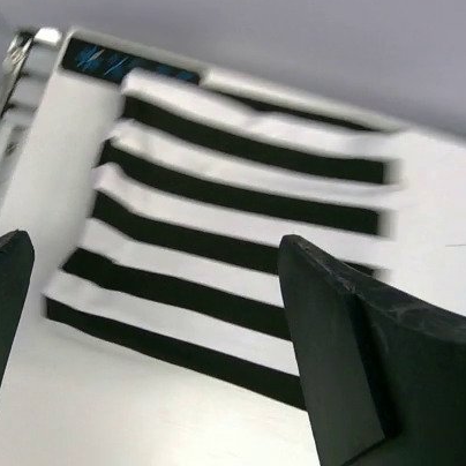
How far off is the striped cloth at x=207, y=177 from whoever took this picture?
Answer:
~31.0 cm.
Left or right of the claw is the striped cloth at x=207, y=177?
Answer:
Right.
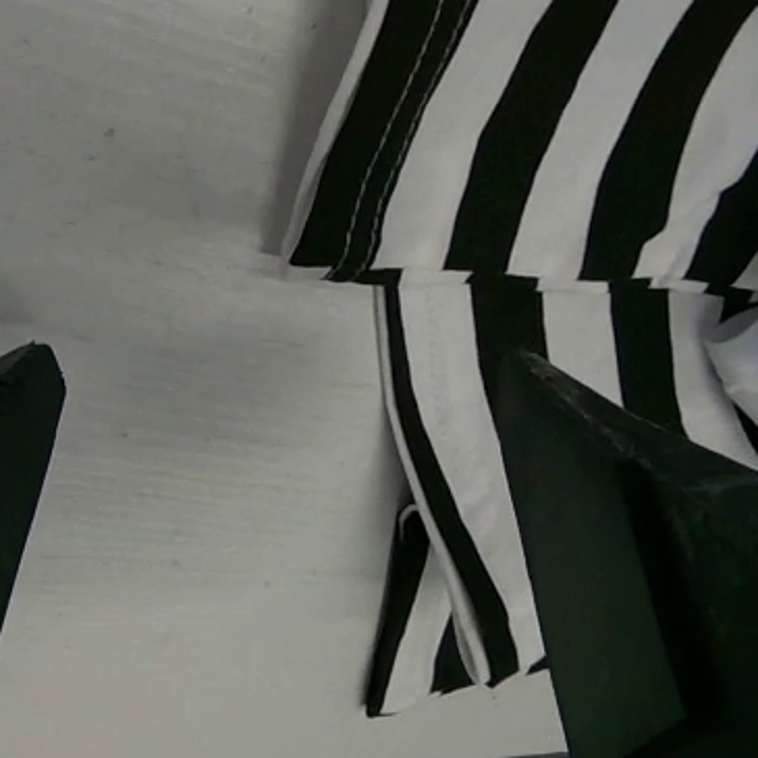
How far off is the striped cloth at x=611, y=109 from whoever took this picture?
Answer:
~18.4 cm.
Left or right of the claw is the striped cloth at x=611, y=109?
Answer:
Right.
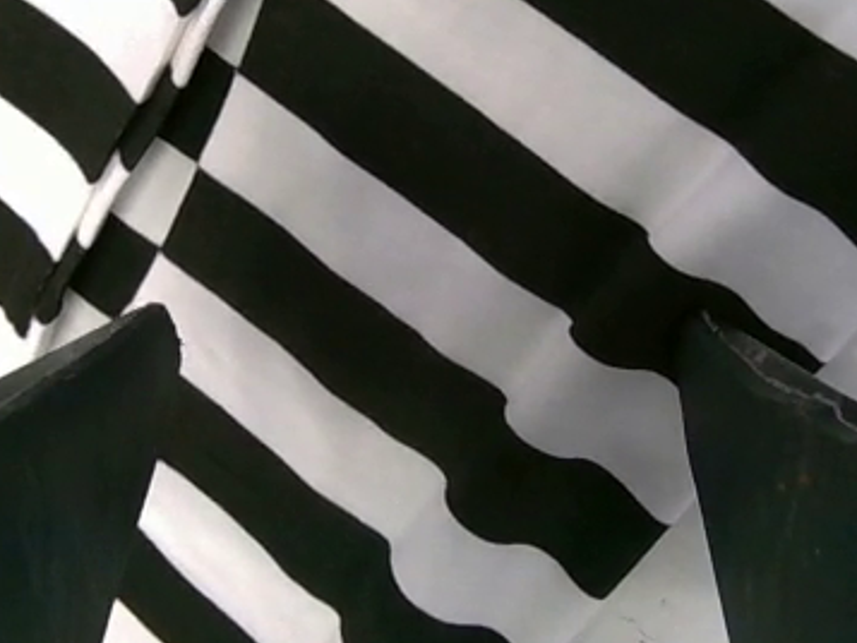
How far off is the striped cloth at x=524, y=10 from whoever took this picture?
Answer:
~14.5 cm.
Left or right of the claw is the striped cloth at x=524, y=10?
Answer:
Right.
